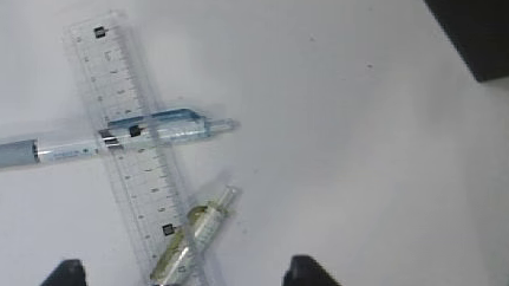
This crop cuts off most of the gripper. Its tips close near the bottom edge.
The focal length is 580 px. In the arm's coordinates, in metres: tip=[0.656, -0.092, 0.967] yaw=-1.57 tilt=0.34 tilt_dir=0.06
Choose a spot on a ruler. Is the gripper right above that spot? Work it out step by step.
Ruler: at (144, 169)
Going straight down, the gripper lands at: (181, 172)
Error right in the image ≈ -0.018 m
Error up in the image ≈ 0.002 m
Image right, in the arm's axes = (cos(yaw), sin(yaw)) = (cos(-1.57), sin(-1.57)) = (0.001, -1.000)
Image up, in the arm's axes = (-sin(yaw), cos(yaw)) = (1.000, 0.001)
Move = error right · image right + error up · image up = -0.018 · (0.001, -1.000) + 0.002 · (1.000, 0.001) = (0.002, 0.018) m
Target = tip + move = (0.656, -0.092) + (0.002, 0.018) = (0.658, -0.074) m
Distance to move = √(0.002² + 0.018²) = 0.018 m
Lined up (within 0.02 m)? 0.018 < 0.02, so yes
